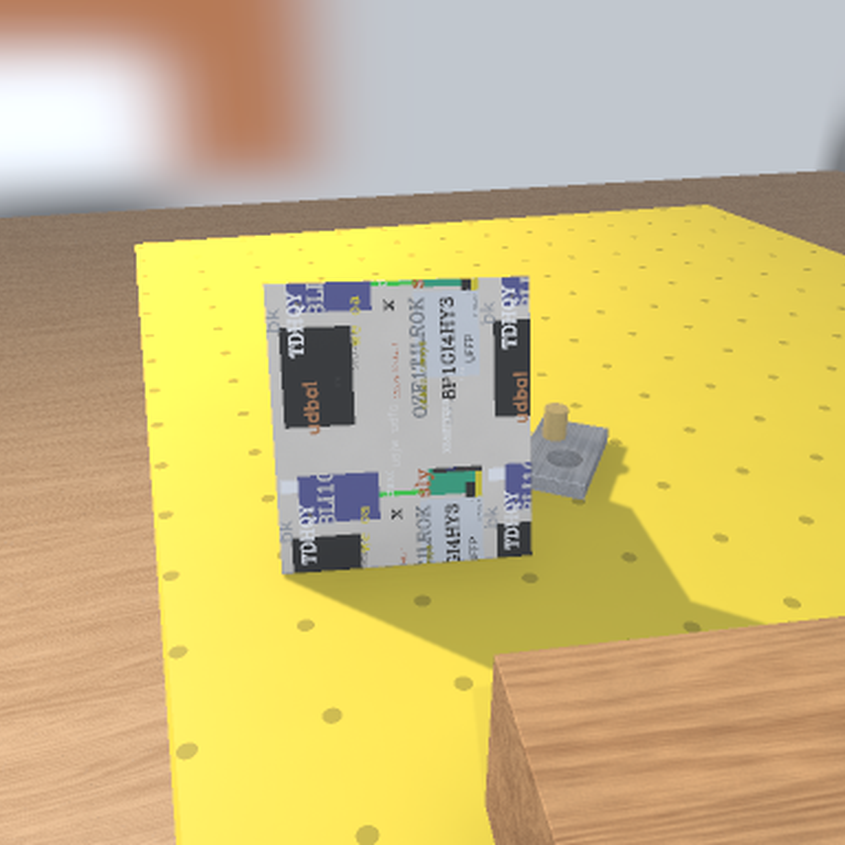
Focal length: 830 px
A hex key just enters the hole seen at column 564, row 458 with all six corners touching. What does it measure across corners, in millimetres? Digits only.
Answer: 21
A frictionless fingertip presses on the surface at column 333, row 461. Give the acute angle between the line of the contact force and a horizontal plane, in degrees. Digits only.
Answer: 17
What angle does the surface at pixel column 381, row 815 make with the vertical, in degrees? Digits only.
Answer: 90
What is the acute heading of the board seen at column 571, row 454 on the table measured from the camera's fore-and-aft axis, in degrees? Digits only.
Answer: 21
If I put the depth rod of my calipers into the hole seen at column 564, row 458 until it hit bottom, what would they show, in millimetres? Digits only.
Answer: 8
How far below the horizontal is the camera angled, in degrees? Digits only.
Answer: 27
